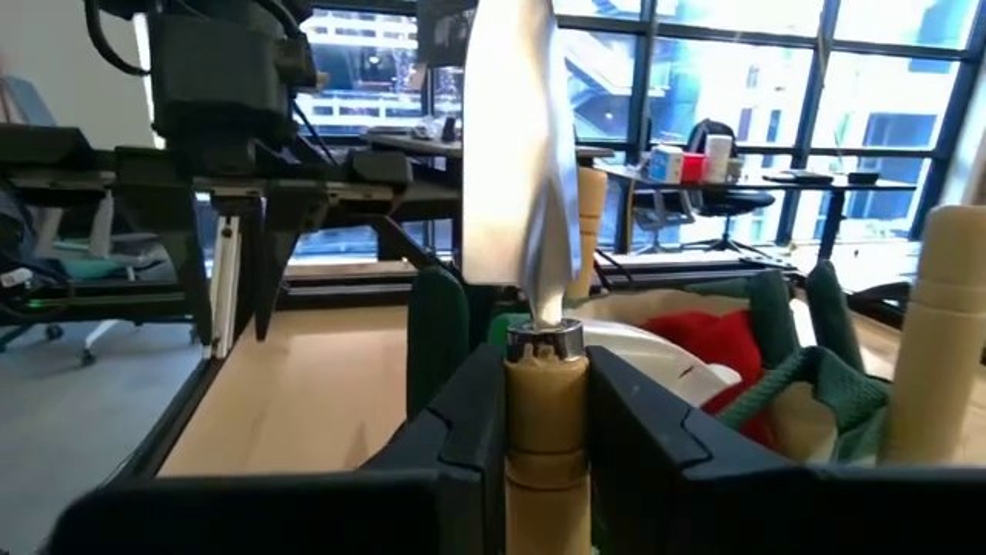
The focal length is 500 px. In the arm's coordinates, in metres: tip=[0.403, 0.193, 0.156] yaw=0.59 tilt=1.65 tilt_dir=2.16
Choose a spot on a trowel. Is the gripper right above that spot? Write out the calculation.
Trowel: at (524, 170)
Where the gripper would land: (551, 362)
Gap right in the image ≈ -0.006 m
Gap up in the image ≈ 0.003 m
Image right, in the arm's axes = (cos(yaw), sin(yaw)) = (cos(0.59), sin(0.59)) = (0.831, 0.556)
Image up, in the arm's axes = (-sin(yaw), cos(yaw)) = (-0.556, 0.831)
Move = gap right · image right + gap up · image up = -0.006 · (0.831, 0.556) + 0.003 · (-0.556, 0.831) = (-0.007, -0.001) m
Goal = tip + move = (0.403, 0.193) + (-0.007, -0.001) = (0.396, 0.192) m
Length of the move = √((-0.007)² + (-0.001)²) = 0.007 m
Lined up (within 0.02 m)? 0.007 < 0.02, so yes
